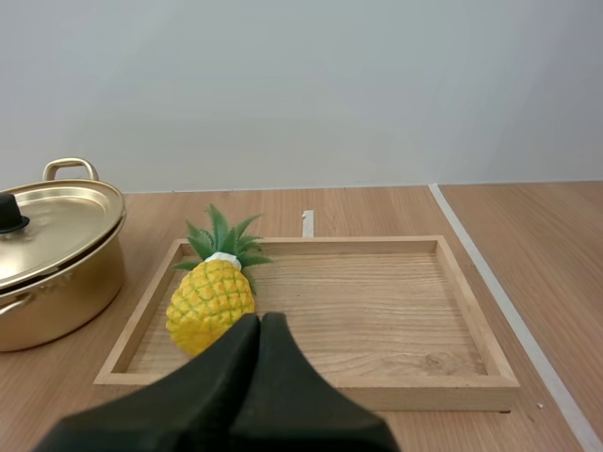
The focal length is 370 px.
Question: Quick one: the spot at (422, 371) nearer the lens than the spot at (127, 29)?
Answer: yes

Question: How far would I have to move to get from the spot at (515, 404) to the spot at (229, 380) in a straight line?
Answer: approx. 231 mm

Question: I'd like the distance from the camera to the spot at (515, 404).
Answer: approx. 229 mm

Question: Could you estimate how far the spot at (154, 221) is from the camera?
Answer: approx. 435 mm

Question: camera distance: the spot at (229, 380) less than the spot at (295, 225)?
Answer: yes

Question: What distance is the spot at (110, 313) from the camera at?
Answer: approx. 312 mm

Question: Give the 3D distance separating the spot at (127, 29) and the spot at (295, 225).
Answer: approx. 279 mm

